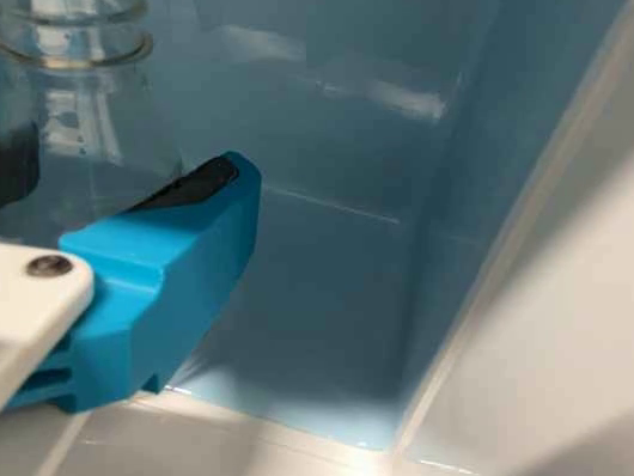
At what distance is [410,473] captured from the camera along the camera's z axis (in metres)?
0.15

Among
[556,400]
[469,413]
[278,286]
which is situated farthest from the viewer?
[278,286]

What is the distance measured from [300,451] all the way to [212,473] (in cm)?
2.9

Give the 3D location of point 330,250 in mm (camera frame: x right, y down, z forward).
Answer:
(6, 6, 243)

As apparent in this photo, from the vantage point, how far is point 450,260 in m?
0.17

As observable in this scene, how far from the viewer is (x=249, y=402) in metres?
0.18

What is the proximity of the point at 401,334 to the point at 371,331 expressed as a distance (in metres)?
0.01

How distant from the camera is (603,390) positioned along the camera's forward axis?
6.6 centimetres

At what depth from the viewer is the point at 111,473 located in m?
0.16

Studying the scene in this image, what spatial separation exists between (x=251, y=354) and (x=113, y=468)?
58 millimetres

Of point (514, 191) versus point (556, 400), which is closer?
point (556, 400)

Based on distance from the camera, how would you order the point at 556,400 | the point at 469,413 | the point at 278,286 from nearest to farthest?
1. the point at 556,400
2. the point at 469,413
3. the point at 278,286

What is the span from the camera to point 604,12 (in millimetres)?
96

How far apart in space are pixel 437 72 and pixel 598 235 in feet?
0.52

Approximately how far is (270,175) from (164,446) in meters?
0.14

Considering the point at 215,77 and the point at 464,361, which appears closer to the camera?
the point at 464,361

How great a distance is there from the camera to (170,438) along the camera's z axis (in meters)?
0.17

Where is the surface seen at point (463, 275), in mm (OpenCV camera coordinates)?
(42, 11, 150)

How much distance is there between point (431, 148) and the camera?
240 millimetres

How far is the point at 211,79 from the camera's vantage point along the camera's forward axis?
24.2cm

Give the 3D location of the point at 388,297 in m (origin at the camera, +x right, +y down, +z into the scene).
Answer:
(0.031, 0.026, 0.225)

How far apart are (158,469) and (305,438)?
0.156 feet

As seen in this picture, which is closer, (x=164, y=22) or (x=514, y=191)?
(x=514, y=191)
